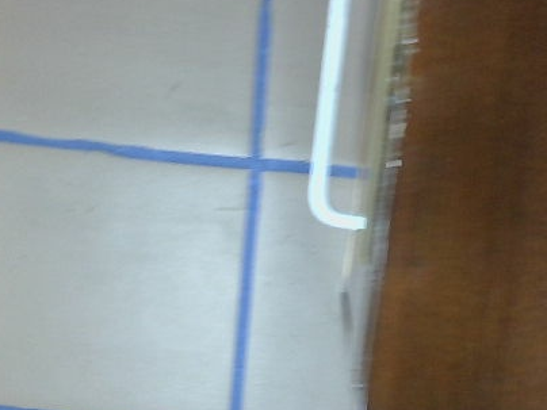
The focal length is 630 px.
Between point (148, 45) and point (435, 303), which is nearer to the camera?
point (435, 303)

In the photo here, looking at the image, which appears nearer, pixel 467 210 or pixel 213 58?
pixel 467 210

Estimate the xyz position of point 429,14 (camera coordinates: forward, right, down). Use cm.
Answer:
(28.3, 7.1, -8.7)

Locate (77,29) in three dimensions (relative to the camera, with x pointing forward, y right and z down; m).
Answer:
(0.503, -0.153, -0.138)

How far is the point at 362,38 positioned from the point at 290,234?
166 millimetres

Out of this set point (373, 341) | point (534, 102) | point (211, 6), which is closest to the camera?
point (534, 102)

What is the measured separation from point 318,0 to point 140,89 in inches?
6.18

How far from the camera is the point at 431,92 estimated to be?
0.289 meters

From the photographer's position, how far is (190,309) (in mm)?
530

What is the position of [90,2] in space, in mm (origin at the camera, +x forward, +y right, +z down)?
(499, -142, -158)

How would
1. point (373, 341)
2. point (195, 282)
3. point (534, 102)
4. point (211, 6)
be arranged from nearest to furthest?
point (534, 102)
point (373, 341)
point (211, 6)
point (195, 282)

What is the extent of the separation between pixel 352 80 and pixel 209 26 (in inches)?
4.71

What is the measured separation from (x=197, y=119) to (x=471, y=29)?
10.63 inches

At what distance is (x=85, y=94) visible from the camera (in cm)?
51.0

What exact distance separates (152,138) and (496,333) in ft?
1.033

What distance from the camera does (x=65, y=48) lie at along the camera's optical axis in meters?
0.506

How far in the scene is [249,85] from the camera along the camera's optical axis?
19.67 inches

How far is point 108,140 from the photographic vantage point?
0.513 m

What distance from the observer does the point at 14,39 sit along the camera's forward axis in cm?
50.8

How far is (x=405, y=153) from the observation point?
29.4cm

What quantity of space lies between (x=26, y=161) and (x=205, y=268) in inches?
6.59

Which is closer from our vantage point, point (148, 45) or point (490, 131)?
point (490, 131)

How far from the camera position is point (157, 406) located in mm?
545
